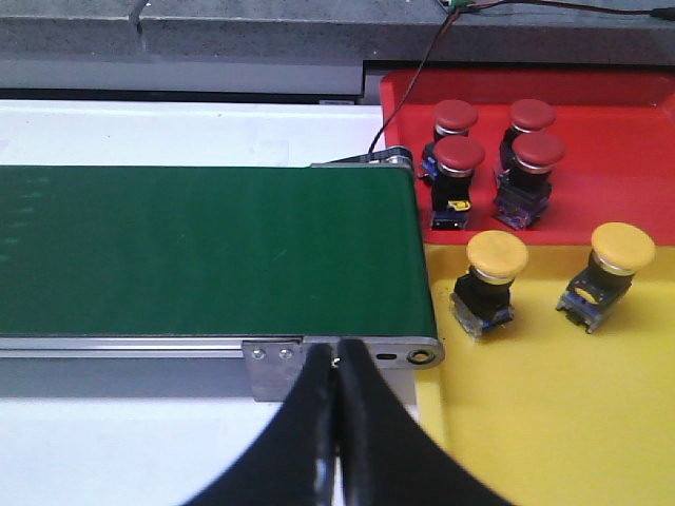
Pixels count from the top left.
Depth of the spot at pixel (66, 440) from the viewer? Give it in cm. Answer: 32.3 cm
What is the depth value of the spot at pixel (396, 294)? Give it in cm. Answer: 31.2 cm
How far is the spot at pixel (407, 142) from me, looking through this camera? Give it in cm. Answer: 52.8 cm
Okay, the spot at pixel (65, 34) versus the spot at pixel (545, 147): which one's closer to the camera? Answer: The spot at pixel (545, 147)
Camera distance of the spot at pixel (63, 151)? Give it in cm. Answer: 51.8 cm
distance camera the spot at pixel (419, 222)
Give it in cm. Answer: 35.8 cm
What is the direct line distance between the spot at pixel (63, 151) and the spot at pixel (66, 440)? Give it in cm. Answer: 30.6 cm
